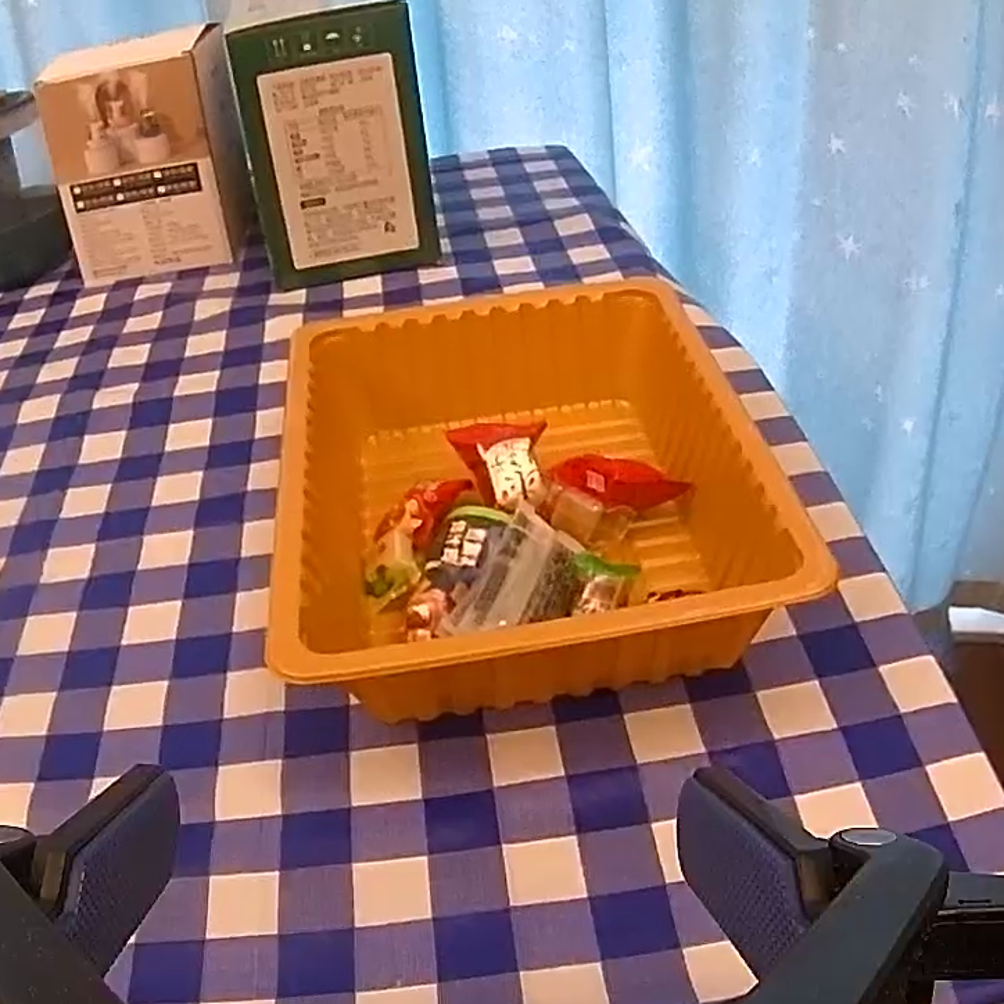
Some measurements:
* **the orange plastic tray camera range:** 23 in
* **width (the orange plastic tray):** 9 in
